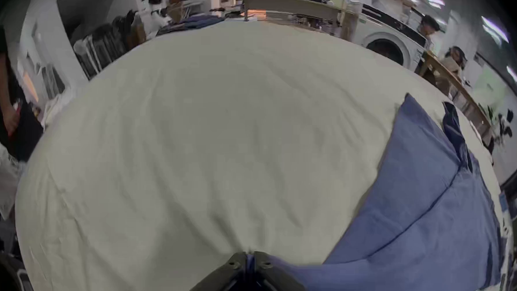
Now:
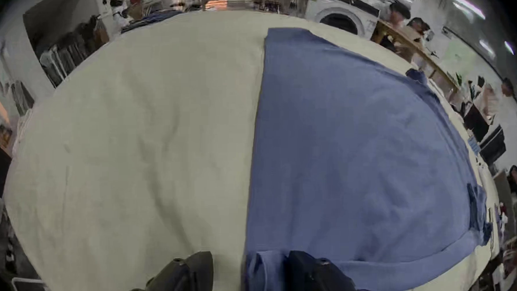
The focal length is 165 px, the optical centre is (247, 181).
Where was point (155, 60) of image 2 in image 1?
[194, 101]
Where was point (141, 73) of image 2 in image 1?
[175, 122]
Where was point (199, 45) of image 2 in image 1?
[253, 85]
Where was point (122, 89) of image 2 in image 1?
[149, 147]
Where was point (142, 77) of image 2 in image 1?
[176, 132]
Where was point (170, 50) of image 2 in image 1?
[214, 85]
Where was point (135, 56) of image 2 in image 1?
[167, 83]
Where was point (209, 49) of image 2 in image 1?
[269, 98]
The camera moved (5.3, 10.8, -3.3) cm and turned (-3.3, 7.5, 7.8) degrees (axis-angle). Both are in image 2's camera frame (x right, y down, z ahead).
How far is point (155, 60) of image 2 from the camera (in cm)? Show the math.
In image 1: (194, 101)
Lens distortion: too large to triangulate
Depth by eye ≈ 21.0 cm
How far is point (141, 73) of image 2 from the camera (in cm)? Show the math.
In image 1: (175, 122)
Lens distortion: too large to triangulate
Depth by eye ≈ 19.2 cm
